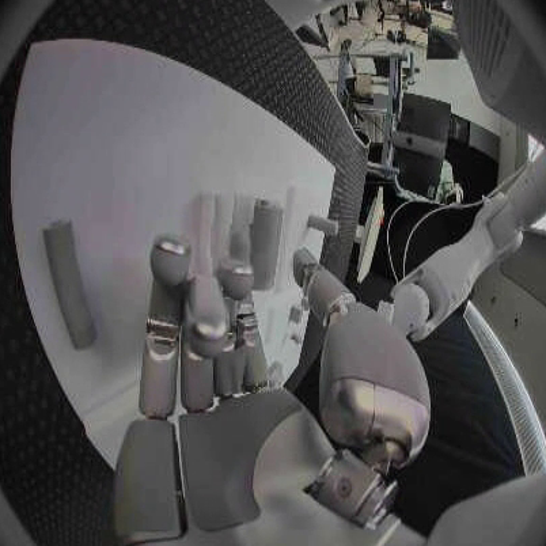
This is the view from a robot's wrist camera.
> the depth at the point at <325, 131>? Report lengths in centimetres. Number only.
25.4
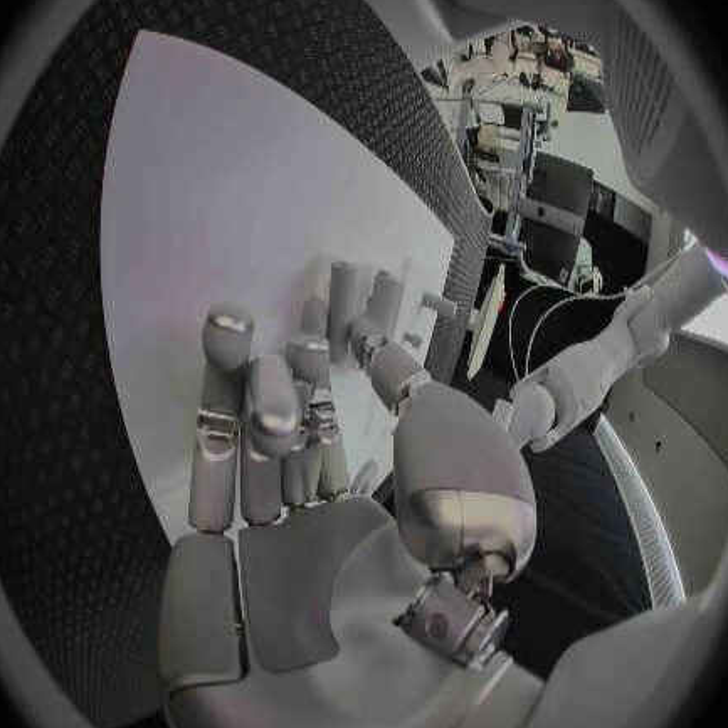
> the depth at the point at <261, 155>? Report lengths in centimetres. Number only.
8.2
